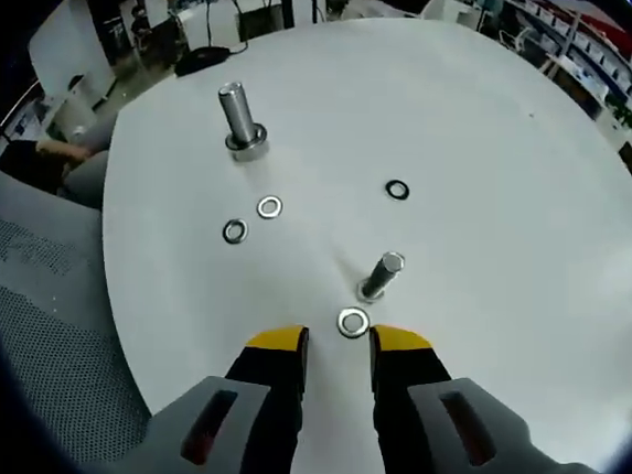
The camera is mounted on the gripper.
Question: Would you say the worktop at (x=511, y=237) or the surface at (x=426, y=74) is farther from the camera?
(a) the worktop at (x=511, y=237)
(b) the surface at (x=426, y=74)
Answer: b

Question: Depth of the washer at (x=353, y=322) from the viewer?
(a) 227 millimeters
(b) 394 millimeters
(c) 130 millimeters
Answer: c

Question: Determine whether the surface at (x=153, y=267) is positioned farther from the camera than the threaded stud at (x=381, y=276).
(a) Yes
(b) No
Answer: a

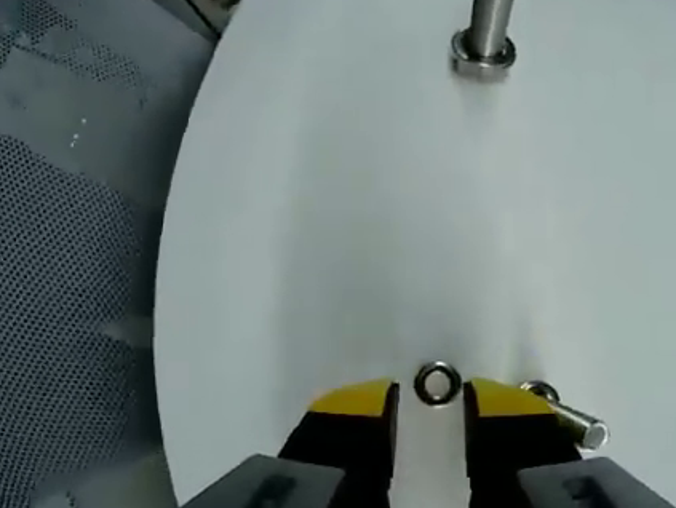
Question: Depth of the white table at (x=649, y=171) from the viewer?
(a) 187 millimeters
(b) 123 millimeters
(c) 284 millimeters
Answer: b

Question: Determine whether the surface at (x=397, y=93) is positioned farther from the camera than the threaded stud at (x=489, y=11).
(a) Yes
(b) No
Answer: a

